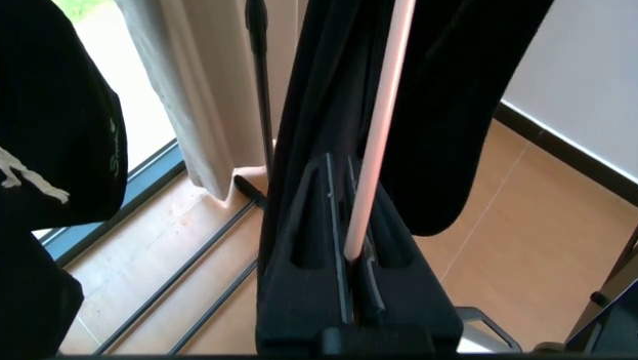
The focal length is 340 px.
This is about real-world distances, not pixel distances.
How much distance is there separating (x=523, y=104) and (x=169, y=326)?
152.4 centimetres

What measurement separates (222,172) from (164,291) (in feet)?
1.40

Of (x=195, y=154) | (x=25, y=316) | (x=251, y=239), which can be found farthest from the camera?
(x=251, y=239)

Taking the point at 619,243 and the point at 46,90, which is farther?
the point at 619,243

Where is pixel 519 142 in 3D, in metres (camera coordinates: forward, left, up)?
(1.420, -0.853, 0.162)

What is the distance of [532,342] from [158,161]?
1408 millimetres

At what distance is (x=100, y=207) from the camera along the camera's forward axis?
1.680 feet

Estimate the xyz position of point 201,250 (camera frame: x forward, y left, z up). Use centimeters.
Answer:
(111.7, 40.0, -23.9)

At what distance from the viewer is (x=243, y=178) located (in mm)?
1230

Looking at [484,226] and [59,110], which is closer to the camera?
[59,110]

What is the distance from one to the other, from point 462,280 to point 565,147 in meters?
0.70

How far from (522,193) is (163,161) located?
1381 millimetres

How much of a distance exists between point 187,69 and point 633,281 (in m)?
0.74

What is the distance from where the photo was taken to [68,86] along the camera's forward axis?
426 millimetres

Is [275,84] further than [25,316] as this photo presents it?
Yes

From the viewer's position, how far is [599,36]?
103.7 cm

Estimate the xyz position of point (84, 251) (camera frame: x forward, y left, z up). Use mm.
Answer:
(1101, 794, -243)

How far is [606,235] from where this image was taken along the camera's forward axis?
1.23m

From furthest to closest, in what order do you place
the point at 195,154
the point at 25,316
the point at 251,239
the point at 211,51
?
the point at 251,239 > the point at 195,154 > the point at 211,51 > the point at 25,316

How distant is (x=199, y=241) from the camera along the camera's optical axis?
1.14 m

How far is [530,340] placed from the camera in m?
1.05

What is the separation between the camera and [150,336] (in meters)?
0.99

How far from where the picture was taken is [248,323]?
3.373ft
